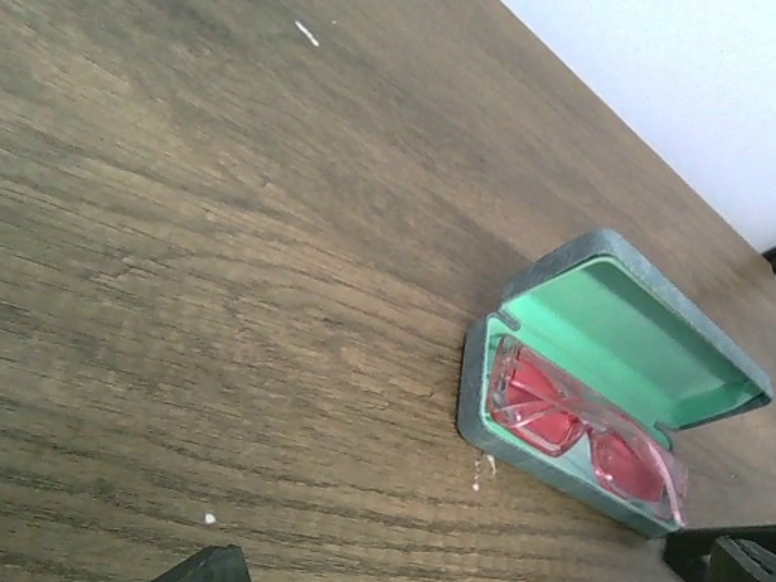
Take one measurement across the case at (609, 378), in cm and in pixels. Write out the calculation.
Physical size ~ 10.9 cm
Opposite edges: (538, 477), (676, 287)
Size in the image = sqrt((676 - 538)**2 + (477 - 287)**2) = 235 px
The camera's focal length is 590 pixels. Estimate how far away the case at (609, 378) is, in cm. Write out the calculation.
Depth = focal length * physical size / size in the image = 590 * 10.9 / 235 = 27.4 cm
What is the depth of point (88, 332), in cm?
16.7
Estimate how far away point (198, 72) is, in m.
0.235
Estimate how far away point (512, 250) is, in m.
0.353
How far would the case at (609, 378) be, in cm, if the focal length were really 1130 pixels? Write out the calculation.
Depth = focal length * physical size / size in the image = 1130 * 10.9 / 235 = 52.4 cm
